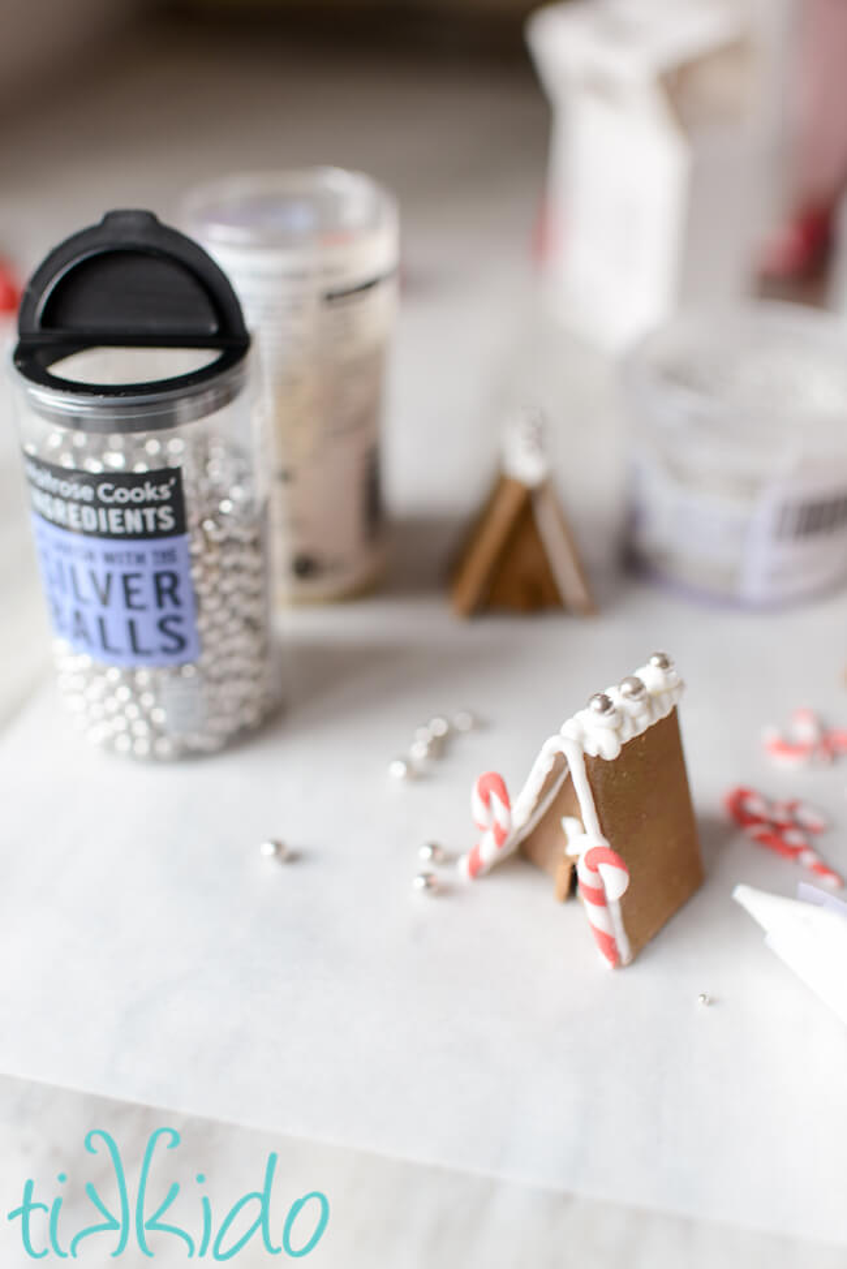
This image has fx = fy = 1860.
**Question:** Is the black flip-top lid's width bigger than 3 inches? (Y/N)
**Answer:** N

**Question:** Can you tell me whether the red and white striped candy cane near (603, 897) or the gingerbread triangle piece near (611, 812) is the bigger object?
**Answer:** the gingerbread triangle piece

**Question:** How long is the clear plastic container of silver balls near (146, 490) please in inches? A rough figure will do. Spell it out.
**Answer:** four inches

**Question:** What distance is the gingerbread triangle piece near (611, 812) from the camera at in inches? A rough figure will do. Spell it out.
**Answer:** thirteen inches

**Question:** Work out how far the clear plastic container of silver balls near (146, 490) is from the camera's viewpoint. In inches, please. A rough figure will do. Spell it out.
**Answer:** thirteen inches

